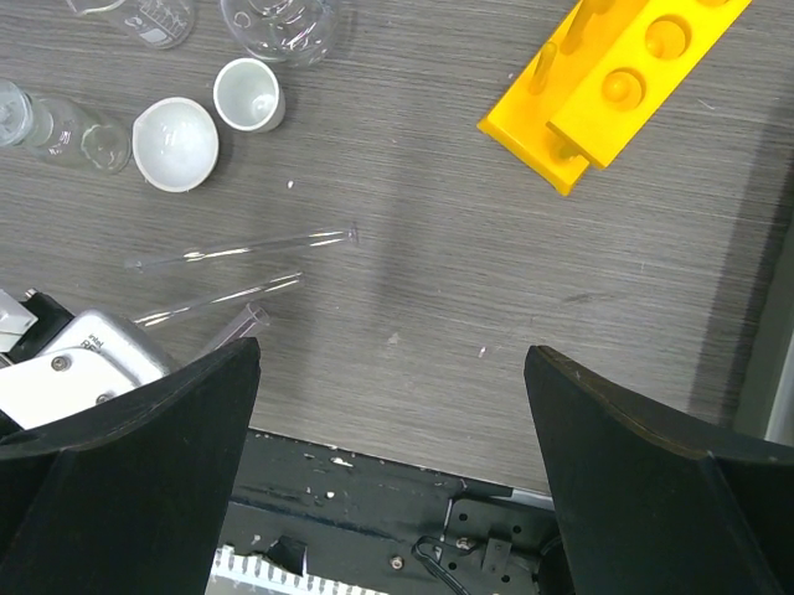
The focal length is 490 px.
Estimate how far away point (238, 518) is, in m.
0.38
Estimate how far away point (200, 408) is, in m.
0.11
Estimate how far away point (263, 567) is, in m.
0.39
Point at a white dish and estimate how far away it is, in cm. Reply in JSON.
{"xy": [175, 135], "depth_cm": 34.5}
